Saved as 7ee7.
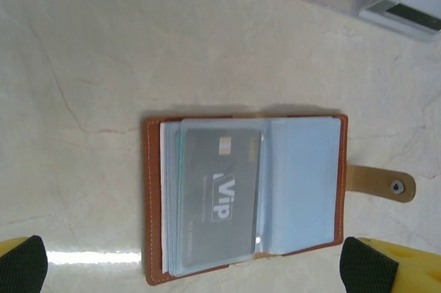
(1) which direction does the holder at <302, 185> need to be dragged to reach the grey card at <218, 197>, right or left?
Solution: left
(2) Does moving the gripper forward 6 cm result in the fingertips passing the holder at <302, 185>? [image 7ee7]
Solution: No
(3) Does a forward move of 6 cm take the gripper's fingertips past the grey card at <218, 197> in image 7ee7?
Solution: No
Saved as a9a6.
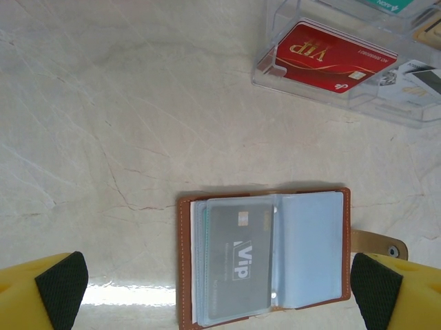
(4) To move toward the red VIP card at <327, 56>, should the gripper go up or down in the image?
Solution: up
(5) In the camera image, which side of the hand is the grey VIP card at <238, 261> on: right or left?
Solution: right
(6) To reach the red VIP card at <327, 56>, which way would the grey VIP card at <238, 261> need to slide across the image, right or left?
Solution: right
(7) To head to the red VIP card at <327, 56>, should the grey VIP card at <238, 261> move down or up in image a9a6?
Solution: up
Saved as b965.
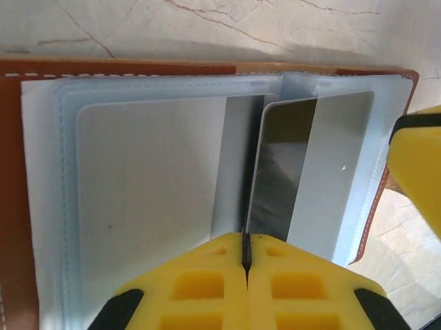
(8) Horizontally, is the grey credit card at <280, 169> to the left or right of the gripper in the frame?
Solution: right
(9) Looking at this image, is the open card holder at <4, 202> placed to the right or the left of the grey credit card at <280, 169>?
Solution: left
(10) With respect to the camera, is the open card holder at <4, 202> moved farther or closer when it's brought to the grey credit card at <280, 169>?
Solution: farther
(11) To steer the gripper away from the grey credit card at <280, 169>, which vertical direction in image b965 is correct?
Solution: down
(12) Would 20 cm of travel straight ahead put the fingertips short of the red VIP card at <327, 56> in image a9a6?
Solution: No
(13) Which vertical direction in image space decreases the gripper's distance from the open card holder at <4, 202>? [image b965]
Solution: up
